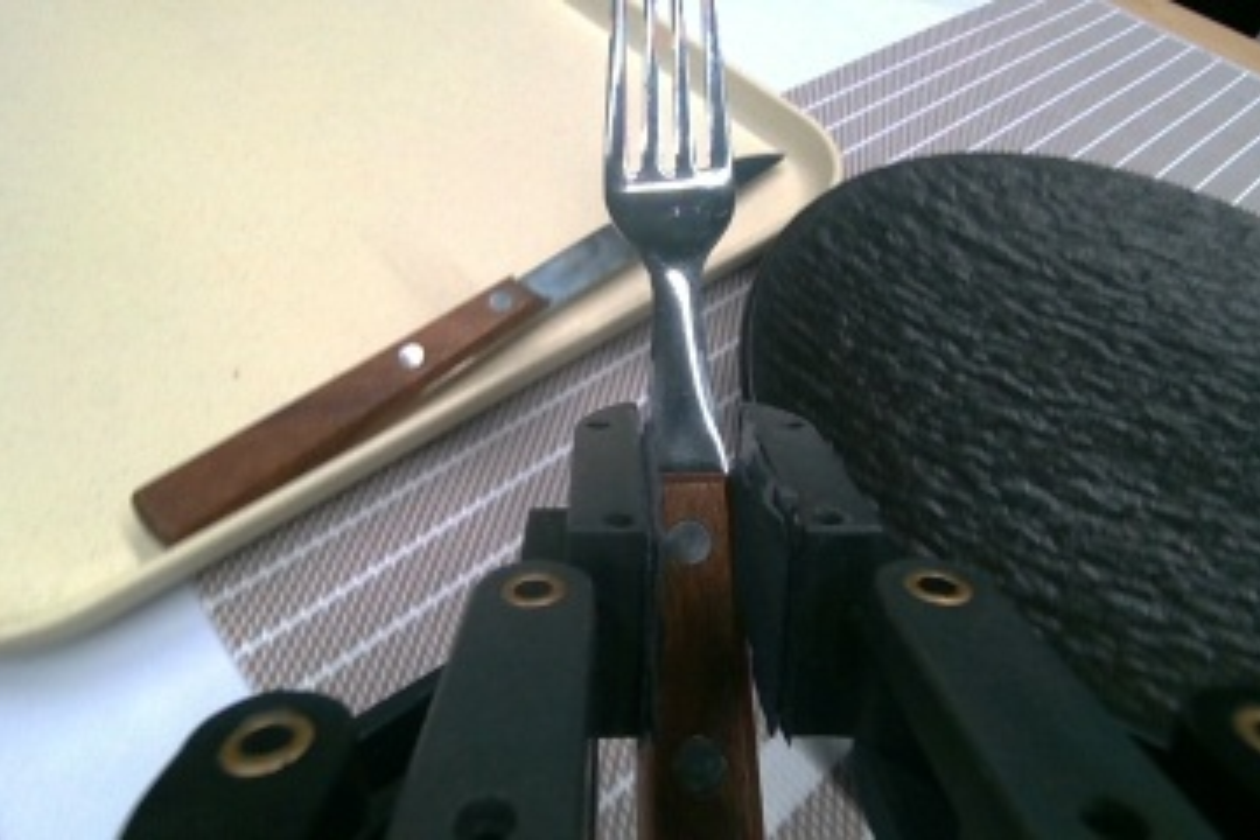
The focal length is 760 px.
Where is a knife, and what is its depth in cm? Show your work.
Location: (369, 397)
Endpoints: (372, 358), (405, 415)
Size in pixels = sqrt((405 - 372)^2 + (415 - 358)^2) = 66 px
Actual size ≈ 1.5 cm
Distance from the camera = focal length * actual size / size in pixels = 760 * 1.5 / 66 = 17.3 cm
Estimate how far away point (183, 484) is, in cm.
14.7
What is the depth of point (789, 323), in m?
0.183
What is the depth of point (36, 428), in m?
0.164
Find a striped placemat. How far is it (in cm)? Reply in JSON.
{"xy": [1041, 78], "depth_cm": 31.5}
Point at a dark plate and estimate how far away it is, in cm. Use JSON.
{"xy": [1062, 348], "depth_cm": 20.6}
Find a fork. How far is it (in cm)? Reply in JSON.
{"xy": [670, 194], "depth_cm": 12.4}
